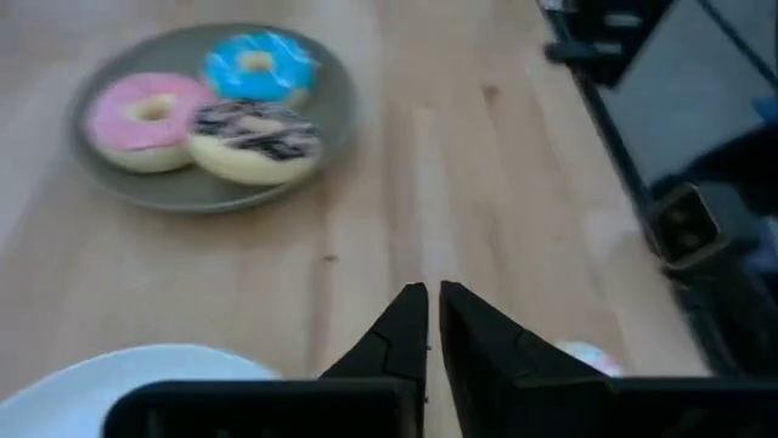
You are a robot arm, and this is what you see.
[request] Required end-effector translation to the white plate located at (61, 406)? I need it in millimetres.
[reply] 172 left / 94 down / 51 forward
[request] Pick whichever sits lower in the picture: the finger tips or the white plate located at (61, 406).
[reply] the white plate located at (61, 406)
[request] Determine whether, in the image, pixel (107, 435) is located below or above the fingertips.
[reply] below
